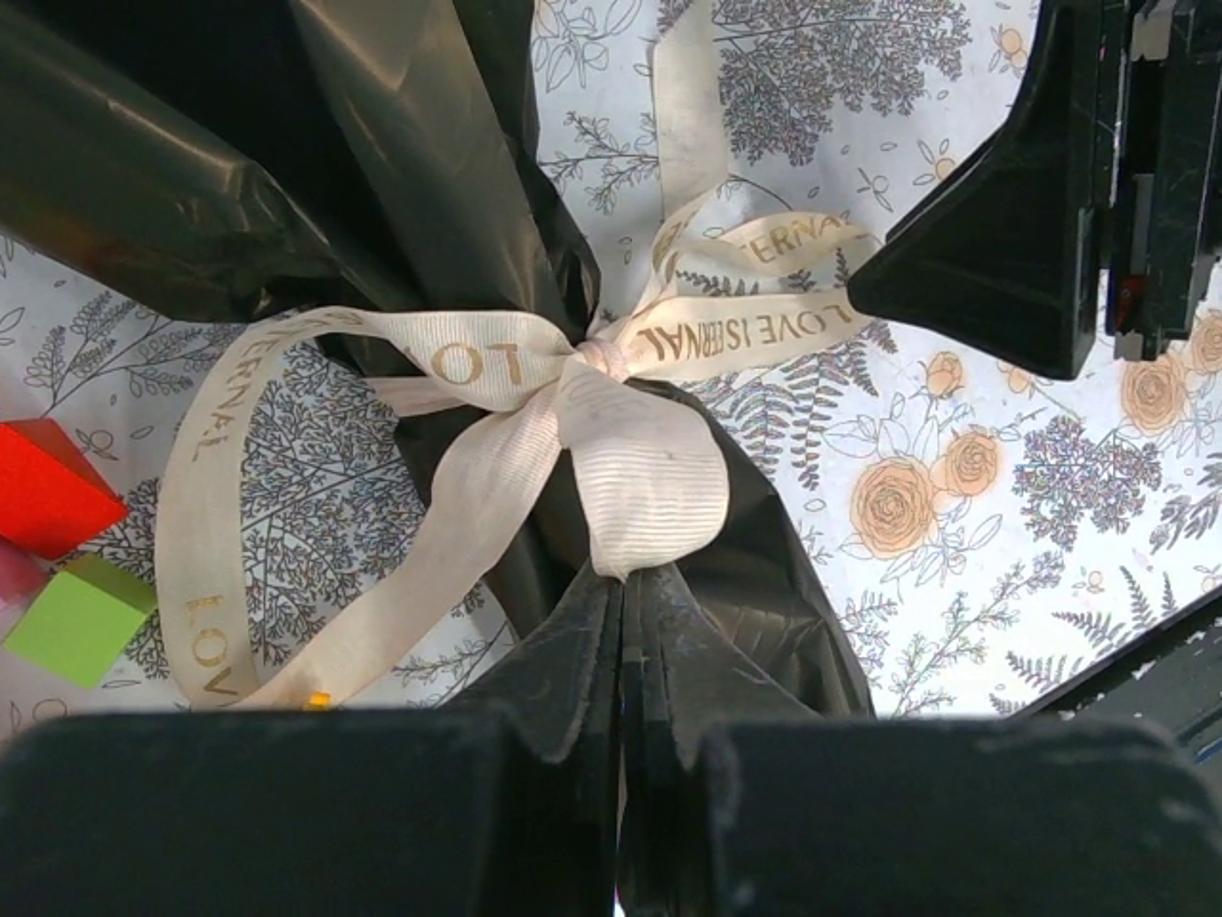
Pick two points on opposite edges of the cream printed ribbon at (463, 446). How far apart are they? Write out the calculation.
Physical size: about 24.6 cm
Endpoints: (170, 661), (782, 214)
Apparent size = sqrt((782 - 170)^2 + (661 - 214)^2) = 758 px
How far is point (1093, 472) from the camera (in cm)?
36.2
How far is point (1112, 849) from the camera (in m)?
0.03
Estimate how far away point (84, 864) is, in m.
0.03
